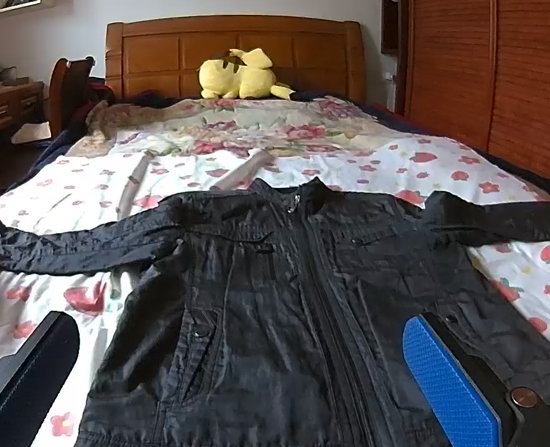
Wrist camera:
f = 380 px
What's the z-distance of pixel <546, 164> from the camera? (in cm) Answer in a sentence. Measured from the camera, pixel <546, 164> is 102.2 cm away.
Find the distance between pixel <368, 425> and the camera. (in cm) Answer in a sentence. From the lens, pixel <368, 425> is about 28.7 cm away.
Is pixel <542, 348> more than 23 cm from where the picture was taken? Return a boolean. True
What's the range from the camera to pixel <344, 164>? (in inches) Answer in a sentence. From the viewpoint of this photo, pixel <344, 164> is 42.9 in away.
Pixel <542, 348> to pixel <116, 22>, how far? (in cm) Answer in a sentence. A string stretched from pixel <542, 348> to pixel <116, 22> would measure 236.1 cm.
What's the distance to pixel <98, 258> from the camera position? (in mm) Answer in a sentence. The distance between the lens and pixel <98, 258> is 520 mm.
